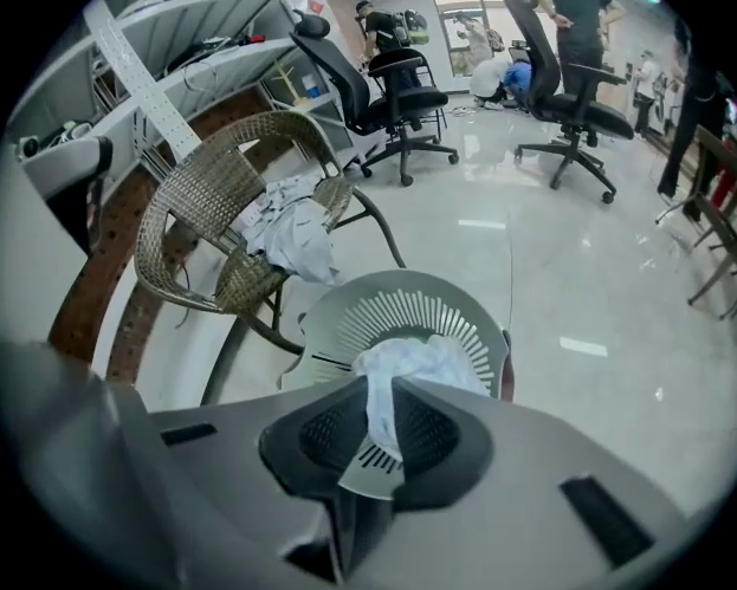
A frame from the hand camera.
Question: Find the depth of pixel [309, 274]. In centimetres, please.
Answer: I'd say 27.0 cm.

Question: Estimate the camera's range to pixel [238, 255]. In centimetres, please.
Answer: It's roughly 39.9 cm from the lens.

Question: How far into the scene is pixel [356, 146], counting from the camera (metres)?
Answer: That's 1.106 m.

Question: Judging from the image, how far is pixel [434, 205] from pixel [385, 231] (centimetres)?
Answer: approx 49.7 cm

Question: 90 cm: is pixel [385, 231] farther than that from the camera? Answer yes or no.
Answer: no

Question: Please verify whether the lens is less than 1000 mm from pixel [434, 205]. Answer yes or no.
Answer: yes

